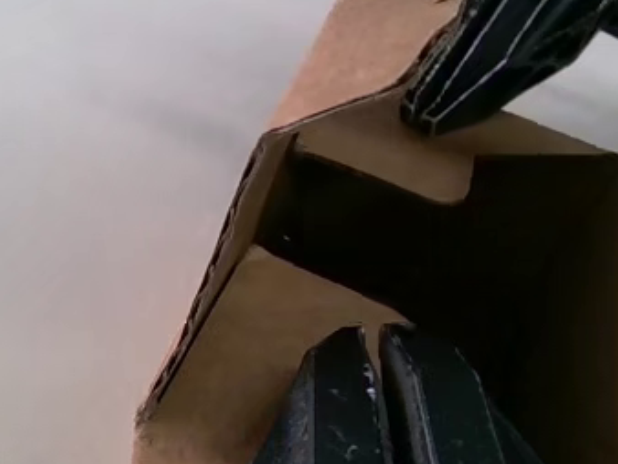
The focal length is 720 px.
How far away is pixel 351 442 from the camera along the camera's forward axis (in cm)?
6.6

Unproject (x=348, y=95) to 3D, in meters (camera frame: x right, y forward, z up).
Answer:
(0.006, 0.103, 0.019)

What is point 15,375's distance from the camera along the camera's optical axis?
0.153 metres

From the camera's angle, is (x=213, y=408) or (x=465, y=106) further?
(x=465, y=106)

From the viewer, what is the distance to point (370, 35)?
0.387 feet

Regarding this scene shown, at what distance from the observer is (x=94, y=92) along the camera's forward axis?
0.744 ft

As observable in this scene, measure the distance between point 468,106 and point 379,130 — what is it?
0.017 m

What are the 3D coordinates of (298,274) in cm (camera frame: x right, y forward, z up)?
(-0.2, 11.1, -0.7)

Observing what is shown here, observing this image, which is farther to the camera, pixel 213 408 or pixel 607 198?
pixel 607 198

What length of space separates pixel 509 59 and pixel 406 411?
89mm

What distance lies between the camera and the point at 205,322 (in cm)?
9.9

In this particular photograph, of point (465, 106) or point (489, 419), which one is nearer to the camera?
point (489, 419)

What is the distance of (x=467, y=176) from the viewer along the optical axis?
13.7 centimetres

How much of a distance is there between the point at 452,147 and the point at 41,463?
0.333 ft

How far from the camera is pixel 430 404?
0.070m

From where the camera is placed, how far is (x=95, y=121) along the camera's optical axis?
218 millimetres

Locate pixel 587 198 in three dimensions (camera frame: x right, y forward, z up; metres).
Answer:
(0.054, 0.141, 0.006)

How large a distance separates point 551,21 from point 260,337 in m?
0.086

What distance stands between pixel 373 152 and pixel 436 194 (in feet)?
0.045

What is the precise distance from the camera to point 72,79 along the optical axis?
22.8 cm
